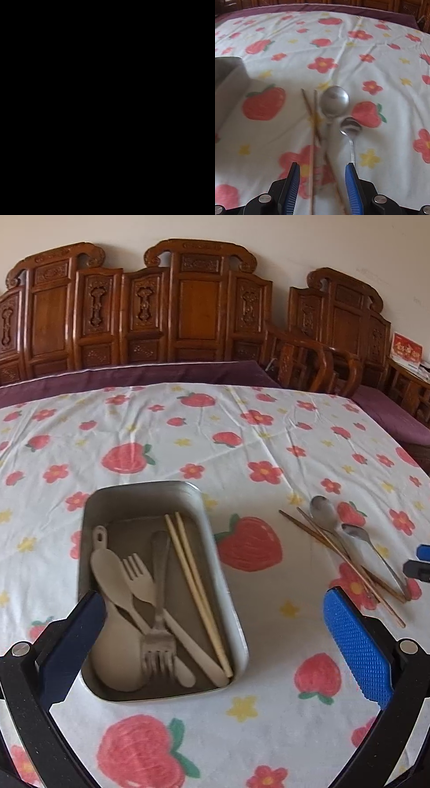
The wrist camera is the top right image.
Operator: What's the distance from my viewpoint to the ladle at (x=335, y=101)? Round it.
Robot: approx. 25 cm
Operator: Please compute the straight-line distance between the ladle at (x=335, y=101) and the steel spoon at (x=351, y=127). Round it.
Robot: approx. 5 cm
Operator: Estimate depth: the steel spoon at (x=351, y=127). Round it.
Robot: approx. 23 cm
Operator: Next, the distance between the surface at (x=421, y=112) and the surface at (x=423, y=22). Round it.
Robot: approx. 88 cm
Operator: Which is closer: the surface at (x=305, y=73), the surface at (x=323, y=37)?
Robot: the surface at (x=305, y=73)
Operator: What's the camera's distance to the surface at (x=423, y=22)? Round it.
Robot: approx. 77 cm
